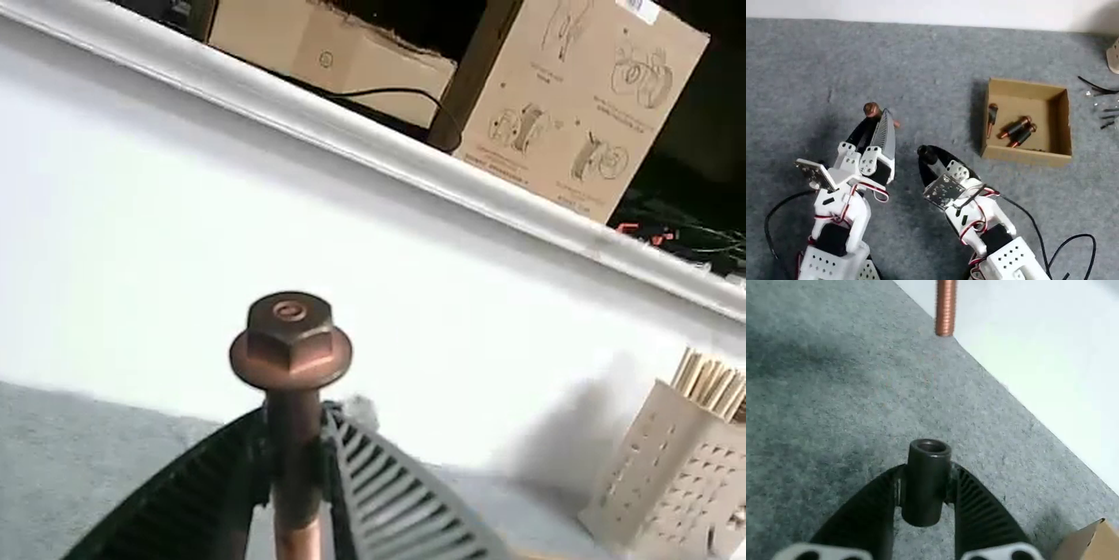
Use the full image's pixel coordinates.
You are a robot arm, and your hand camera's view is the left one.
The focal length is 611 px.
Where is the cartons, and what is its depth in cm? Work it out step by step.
Pixel: (561, 95)
Opposite edges: (472, 40), (659, 130)
Span in pixels = √((659 - 472)² + (130 - 40)²) = 208 px
True span ≈ 16.7 cm
Depth = focal length · true span / span in pixels = 611 · 16.7 / 208 = 49.1 cm
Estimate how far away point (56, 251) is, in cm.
41.7
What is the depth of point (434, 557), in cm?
8.5
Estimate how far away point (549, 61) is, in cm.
44.5
